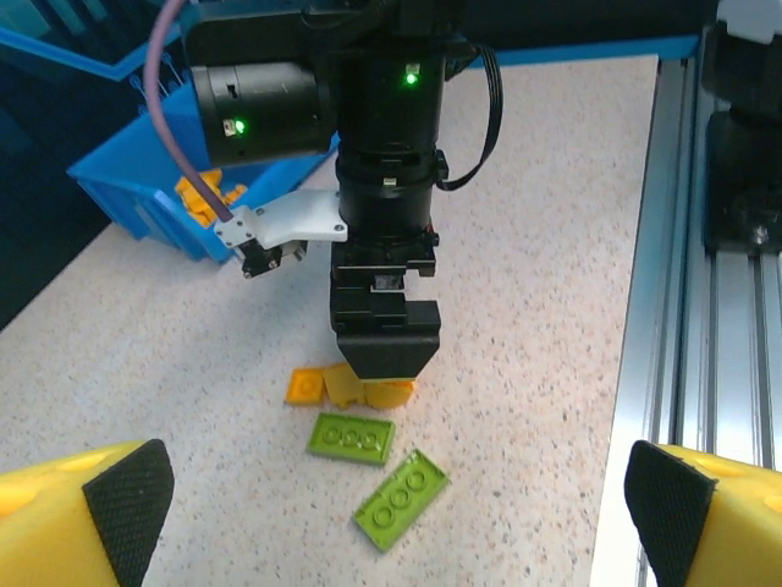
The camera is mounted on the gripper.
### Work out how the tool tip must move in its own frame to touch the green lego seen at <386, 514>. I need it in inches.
Left 0.3 inches, down 8.1 inches, forward 5.9 inches.

